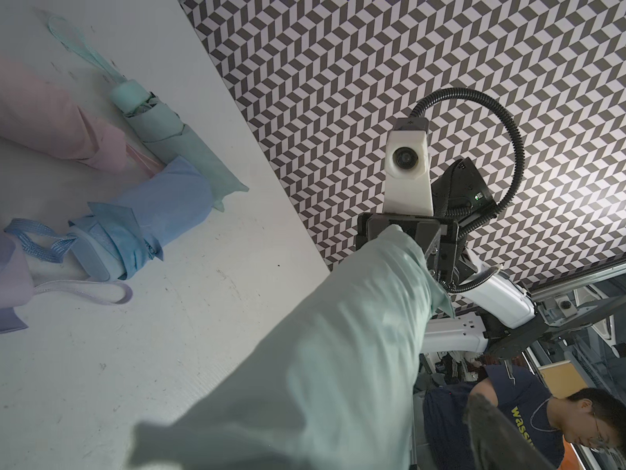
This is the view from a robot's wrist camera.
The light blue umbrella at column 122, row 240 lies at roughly 27.9 centimetres from the camera.
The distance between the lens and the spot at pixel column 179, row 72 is 52.8 centimetres.
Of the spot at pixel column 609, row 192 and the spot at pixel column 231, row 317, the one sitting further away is the spot at pixel column 609, row 192.
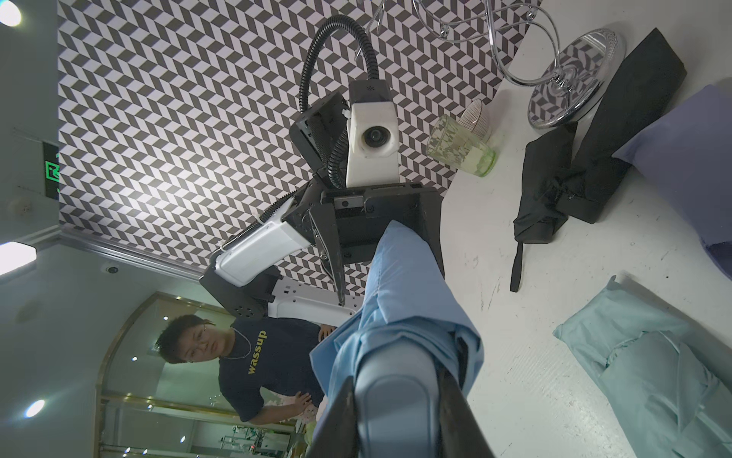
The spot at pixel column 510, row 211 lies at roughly 44.5 centimetres from the camera.
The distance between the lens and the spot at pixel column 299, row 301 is 44.6 centimetres.
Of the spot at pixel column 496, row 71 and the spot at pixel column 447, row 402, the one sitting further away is the spot at pixel column 496, row 71.
